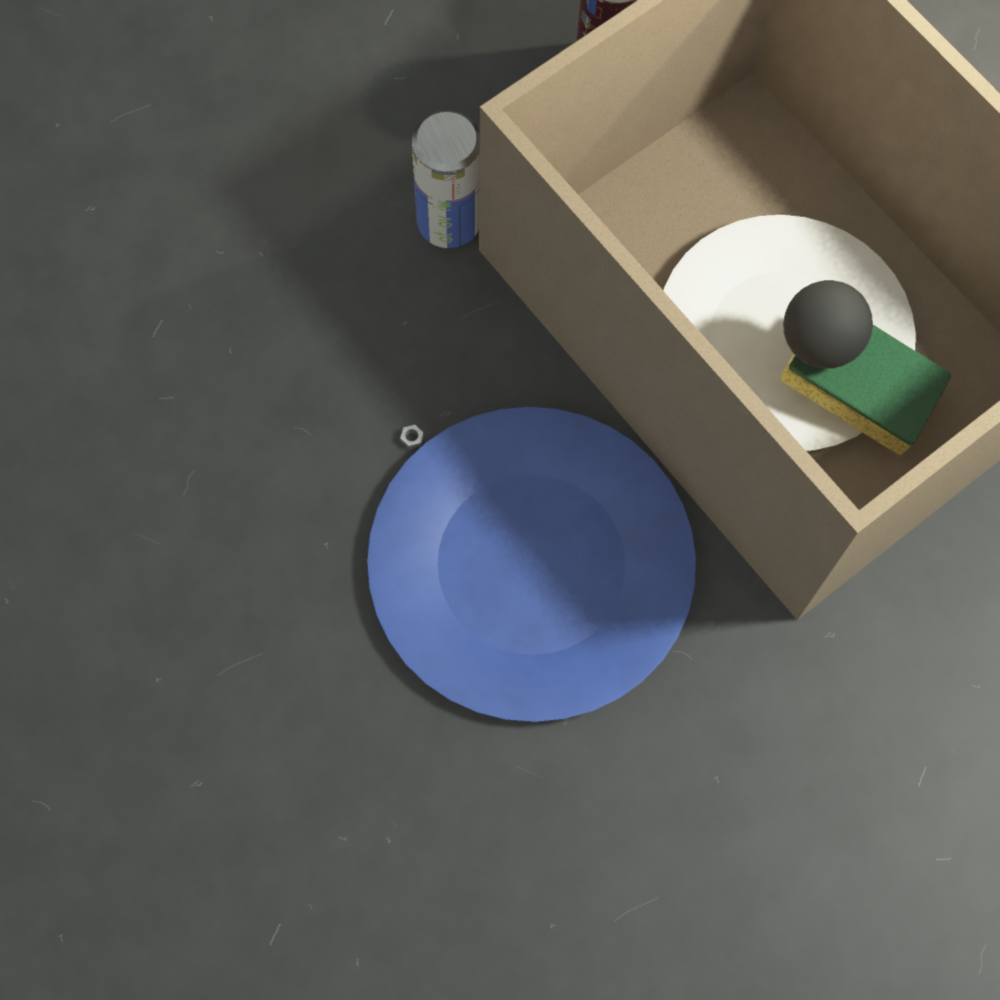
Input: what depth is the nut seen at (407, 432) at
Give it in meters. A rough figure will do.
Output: 1.4 meters
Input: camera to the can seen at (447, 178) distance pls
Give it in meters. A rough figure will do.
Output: 1.3 meters
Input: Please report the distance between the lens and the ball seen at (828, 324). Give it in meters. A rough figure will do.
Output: 1.3 meters
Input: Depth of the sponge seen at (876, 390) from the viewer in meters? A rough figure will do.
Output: 1.3 meters
